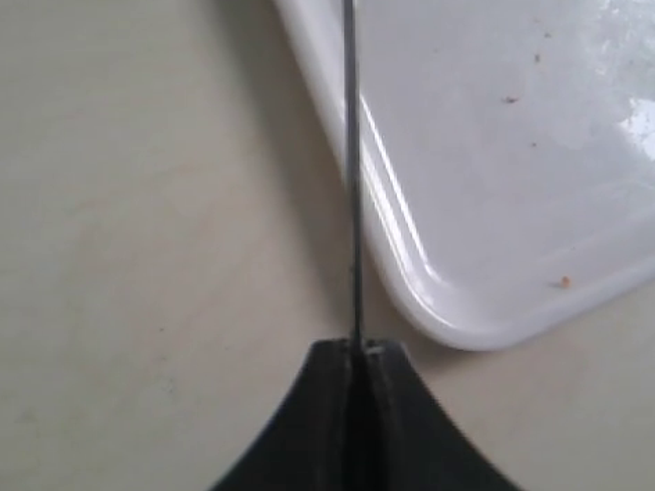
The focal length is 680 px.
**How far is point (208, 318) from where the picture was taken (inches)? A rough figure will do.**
7

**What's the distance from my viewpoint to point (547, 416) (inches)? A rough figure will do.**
8

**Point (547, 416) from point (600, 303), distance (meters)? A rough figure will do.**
0.04

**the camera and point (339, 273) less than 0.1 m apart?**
no

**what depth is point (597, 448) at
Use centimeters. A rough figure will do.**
21

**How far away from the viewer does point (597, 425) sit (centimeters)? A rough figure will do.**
21

